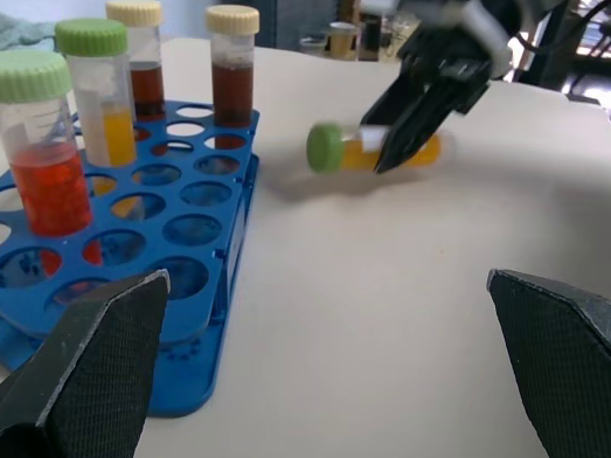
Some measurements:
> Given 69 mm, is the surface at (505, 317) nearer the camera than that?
nope
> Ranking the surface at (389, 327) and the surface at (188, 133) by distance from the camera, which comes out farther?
the surface at (188, 133)
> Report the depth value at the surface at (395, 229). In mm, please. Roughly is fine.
309 mm
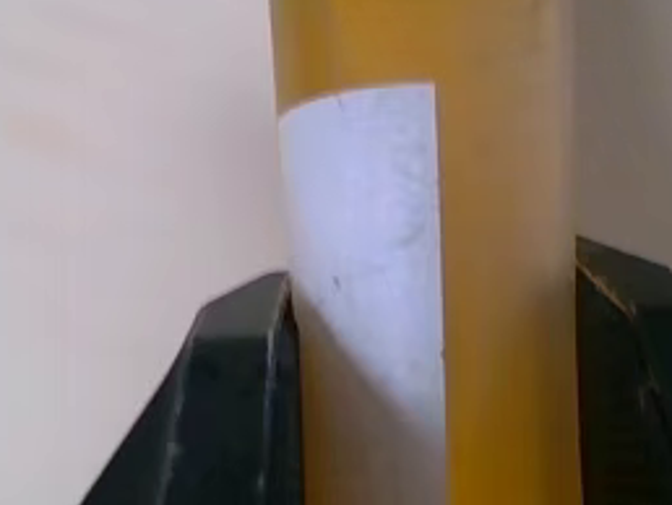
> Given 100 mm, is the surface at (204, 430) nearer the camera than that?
yep
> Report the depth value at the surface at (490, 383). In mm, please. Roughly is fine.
80 mm
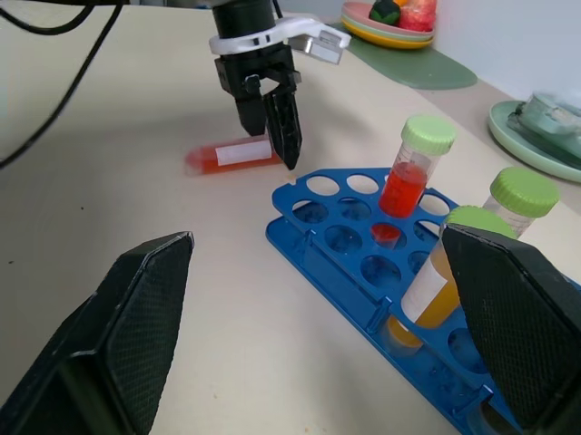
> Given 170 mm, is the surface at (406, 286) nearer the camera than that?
nope
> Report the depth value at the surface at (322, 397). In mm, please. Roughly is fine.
224 mm
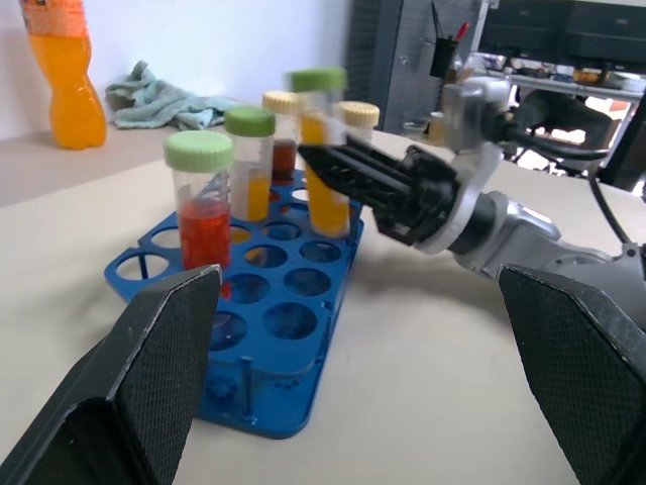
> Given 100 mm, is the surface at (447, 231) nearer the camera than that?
nope
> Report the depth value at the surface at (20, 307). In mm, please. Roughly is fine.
244 mm
